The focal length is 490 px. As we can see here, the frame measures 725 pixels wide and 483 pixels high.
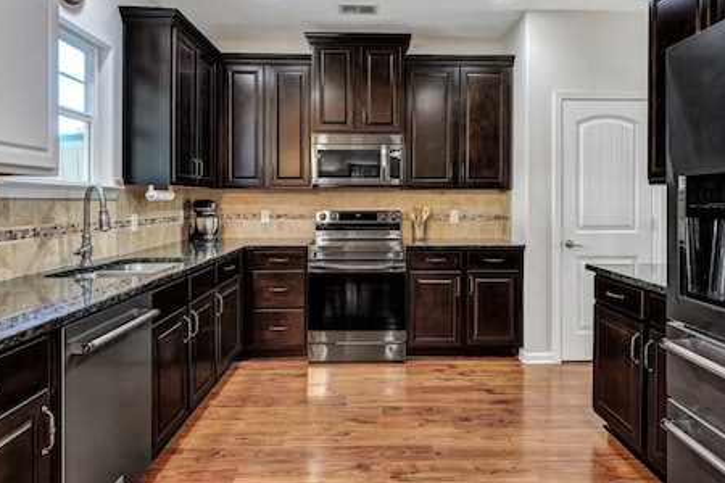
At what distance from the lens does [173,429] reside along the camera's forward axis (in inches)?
103

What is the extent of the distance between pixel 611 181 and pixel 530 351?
1.53 meters

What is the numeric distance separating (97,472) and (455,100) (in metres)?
3.59

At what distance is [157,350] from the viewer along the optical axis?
2.36 m

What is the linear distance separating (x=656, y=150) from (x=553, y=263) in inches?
65.1

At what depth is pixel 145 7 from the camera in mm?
3221

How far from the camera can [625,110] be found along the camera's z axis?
3807mm

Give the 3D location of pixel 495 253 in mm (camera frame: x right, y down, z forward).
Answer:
(1084, 89, 3933)

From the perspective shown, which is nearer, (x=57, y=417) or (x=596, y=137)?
(x=57, y=417)

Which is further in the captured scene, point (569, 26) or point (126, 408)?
point (569, 26)

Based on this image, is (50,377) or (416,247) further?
(416,247)

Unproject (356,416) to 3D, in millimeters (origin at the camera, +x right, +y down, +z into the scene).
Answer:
(-29, 1040, 2999)

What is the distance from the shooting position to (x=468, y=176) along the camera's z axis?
4.22 metres

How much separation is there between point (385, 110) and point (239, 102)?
1298mm

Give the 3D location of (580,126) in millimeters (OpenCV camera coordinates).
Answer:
(1765, -935, 3816)

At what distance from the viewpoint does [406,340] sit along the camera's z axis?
3986 mm

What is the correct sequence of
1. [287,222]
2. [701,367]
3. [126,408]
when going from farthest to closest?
[287,222] > [126,408] > [701,367]

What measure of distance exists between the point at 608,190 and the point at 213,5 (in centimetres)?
345

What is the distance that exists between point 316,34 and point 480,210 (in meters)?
2.14

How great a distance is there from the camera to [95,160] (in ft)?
10.0

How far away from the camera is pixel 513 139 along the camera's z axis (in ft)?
13.5

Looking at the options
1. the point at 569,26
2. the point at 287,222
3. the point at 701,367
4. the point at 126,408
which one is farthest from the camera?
the point at 287,222

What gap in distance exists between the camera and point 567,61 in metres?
3.78
